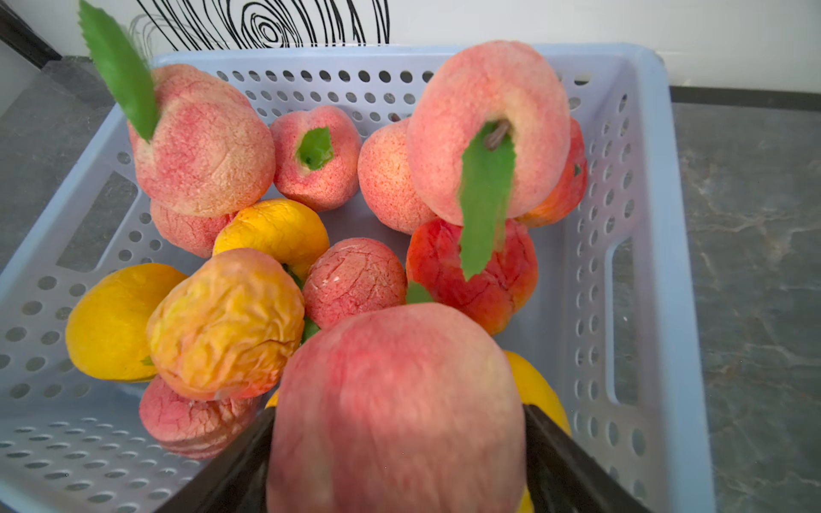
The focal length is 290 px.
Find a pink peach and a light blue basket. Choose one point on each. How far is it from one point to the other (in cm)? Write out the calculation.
Pink peach: at (396, 408), depth ~ 6.7 cm
Light blue basket: at (640, 266), depth ~ 11.5 cm
Offset across the image ~ 10.2 cm
Depth offset = 11.5 - 6.7 = 4.8 cm
Distance = sqrt(offset across the image**2 + depth offset**2) = sqrt(10.2**2 + 4.8**2) = 11.3 cm
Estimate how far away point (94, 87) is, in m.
0.388
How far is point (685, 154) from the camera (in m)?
0.207
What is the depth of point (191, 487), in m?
0.061
